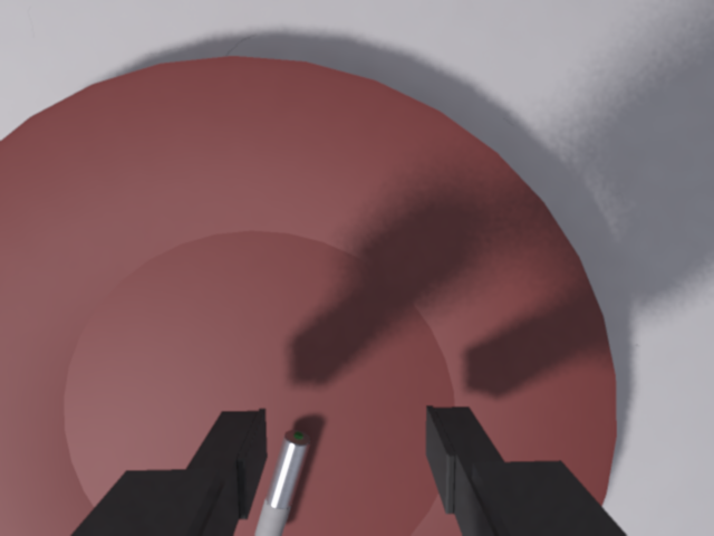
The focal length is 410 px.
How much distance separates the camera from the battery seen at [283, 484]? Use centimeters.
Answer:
15
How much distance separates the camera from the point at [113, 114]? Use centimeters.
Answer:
13
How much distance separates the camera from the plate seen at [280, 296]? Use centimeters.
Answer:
15
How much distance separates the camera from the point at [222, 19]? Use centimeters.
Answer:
14
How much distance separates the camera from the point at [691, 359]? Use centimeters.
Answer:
16
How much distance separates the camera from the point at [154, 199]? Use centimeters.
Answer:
14
